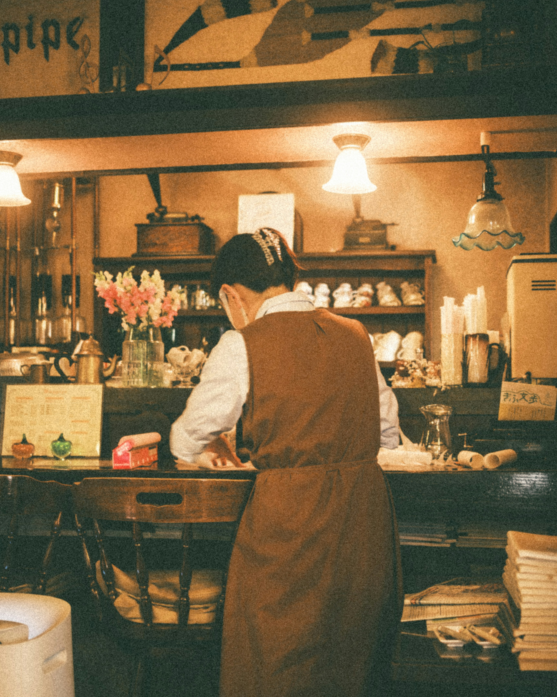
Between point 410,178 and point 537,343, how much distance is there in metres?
2.68

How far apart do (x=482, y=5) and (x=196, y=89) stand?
1727 millimetres

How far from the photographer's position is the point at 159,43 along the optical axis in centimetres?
382

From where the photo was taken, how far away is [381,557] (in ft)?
5.26

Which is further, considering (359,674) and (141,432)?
(141,432)

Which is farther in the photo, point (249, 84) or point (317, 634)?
point (249, 84)

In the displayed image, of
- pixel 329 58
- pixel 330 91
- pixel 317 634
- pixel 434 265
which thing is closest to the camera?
pixel 317 634

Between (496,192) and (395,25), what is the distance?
3.91 feet

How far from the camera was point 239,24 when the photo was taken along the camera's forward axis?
147 inches

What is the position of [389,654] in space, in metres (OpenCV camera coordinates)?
(0.28, 0.78, 1.67)

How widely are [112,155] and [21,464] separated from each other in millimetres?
1595

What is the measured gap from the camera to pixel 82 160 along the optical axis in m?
3.27

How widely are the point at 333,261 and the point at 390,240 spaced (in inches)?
21.3

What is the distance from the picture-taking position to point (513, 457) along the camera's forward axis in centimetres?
211

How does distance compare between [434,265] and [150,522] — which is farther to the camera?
[434,265]

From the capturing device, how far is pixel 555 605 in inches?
67.0

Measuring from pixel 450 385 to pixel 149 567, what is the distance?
136 cm

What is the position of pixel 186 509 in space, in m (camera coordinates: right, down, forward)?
(-0.22, 0.38, 1.54)

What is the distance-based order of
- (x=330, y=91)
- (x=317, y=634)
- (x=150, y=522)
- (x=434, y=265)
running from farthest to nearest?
(x=434, y=265) → (x=330, y=91) → (x=150, y=522) → (x=317, y=634)

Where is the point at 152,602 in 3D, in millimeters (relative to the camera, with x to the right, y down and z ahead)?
(-334, 672, 1741)

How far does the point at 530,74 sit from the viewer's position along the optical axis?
8.13 ft

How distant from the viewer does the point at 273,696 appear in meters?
1.50

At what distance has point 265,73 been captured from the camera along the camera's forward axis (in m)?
3.68
